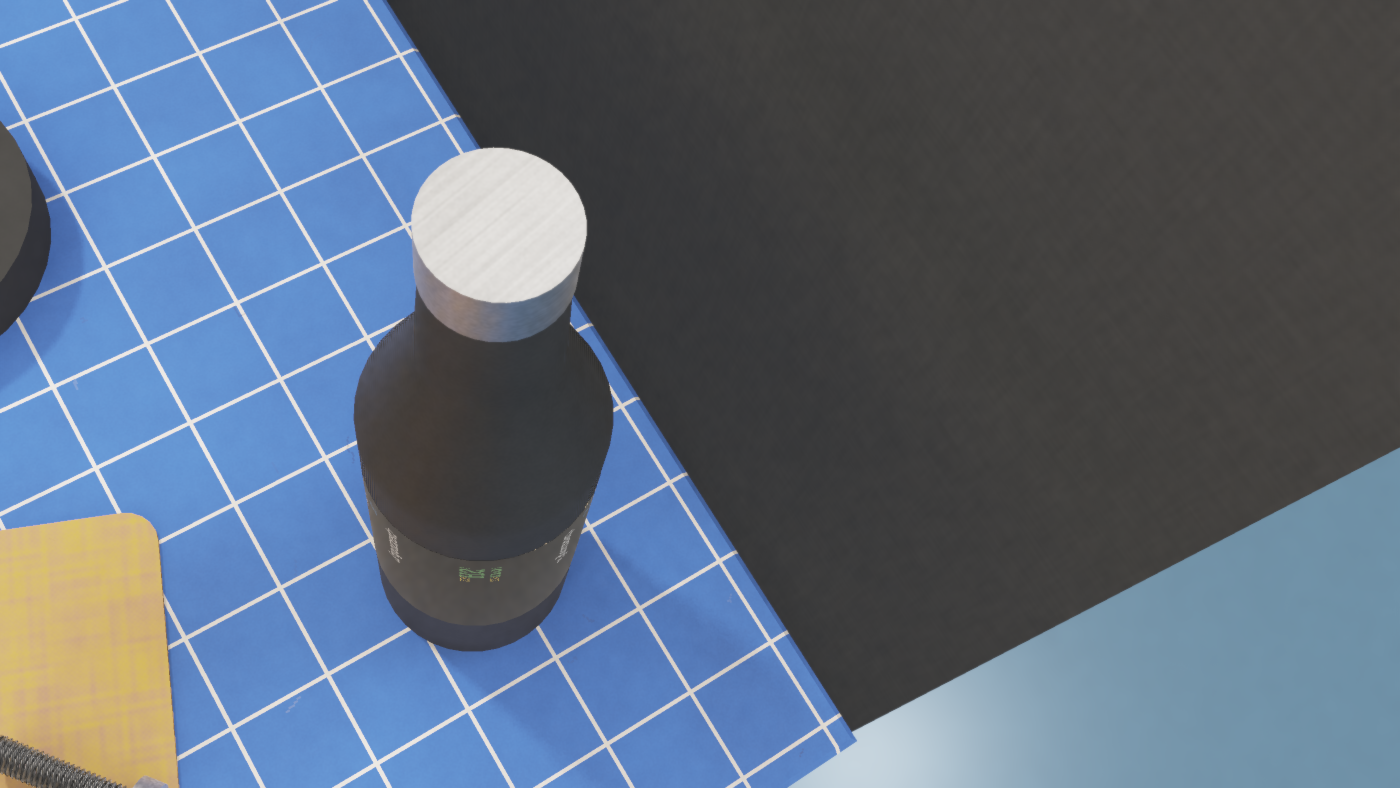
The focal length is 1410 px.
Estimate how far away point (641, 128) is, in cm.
73.1
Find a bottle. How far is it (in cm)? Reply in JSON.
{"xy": [484, 406], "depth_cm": 28.1}
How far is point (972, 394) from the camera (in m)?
0.566
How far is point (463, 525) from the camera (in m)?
0.315
